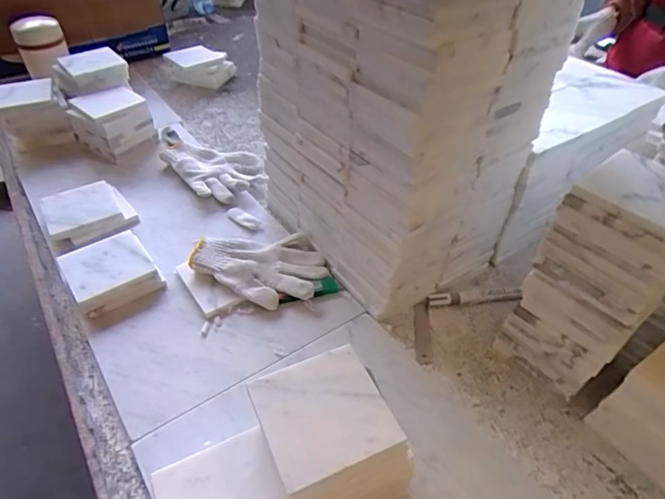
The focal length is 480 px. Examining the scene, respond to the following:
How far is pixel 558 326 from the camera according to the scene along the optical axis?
50.3 centimetres

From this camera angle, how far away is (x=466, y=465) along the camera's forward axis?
473 millimetres

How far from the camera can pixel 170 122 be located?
0.971 meters

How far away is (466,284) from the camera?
67.7 centimetres

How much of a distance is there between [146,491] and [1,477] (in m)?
1.114

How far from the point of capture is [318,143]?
58.1 centimetres

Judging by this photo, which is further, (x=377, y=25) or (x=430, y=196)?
(x=430, y=196)

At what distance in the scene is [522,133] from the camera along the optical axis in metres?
0.544

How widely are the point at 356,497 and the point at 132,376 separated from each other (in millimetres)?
287

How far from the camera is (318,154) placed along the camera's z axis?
0.589 meters

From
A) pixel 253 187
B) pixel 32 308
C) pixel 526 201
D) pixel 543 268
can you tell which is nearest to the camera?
pixel 543 268

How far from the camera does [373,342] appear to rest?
57.6 centimetres

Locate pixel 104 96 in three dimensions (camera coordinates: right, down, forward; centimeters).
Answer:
(-40.7, -27.2, 84.1)

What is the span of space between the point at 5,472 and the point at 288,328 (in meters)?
1.154

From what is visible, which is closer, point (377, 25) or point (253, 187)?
point (377, 25)

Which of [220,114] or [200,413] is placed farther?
[220,114]

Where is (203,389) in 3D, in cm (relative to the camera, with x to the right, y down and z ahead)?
(-14.3, 15.5, 52.4)

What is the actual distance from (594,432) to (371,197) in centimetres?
34.5

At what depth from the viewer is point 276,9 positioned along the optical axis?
555 millimetres

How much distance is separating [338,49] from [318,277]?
291mm

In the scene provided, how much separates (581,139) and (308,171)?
361 millimetres

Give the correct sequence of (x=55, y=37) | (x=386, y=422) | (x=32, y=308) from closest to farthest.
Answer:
(x=386, y=422) < (x=55, y=37) < (x=32, y=308)

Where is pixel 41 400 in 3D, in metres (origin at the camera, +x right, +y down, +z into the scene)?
(-0.838, 0.434, 1.356)
